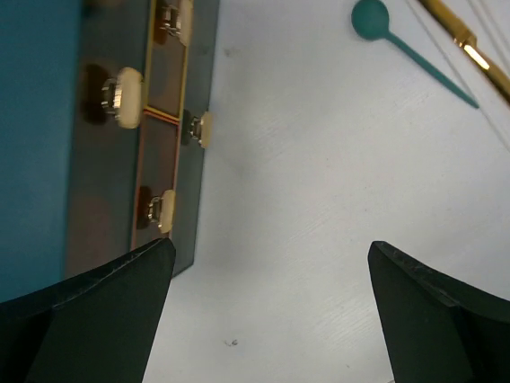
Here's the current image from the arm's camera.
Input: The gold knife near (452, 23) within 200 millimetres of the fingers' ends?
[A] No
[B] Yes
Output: A
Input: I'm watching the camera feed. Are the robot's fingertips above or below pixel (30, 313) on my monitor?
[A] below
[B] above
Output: B
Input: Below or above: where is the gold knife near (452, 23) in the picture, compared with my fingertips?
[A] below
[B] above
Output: B
